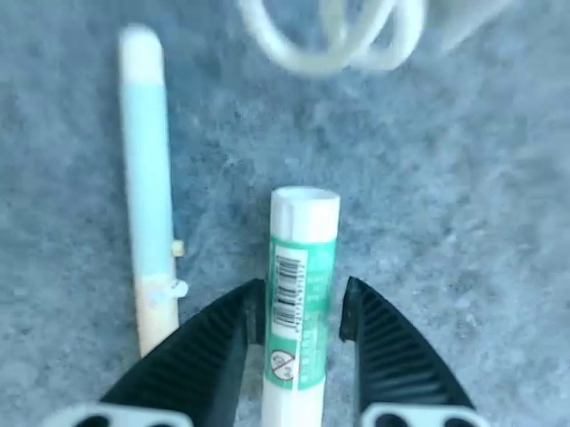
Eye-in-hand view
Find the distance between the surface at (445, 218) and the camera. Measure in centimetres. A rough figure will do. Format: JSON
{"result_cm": 13}
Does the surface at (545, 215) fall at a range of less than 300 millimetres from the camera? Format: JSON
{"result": true}
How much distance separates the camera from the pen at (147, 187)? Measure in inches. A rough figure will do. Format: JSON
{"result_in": 5}
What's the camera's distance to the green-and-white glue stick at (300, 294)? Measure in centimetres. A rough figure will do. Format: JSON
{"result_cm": 11}
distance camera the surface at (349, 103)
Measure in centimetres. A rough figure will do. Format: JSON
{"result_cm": 12}
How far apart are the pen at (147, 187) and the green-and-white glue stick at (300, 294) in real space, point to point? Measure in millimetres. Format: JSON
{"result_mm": 53}
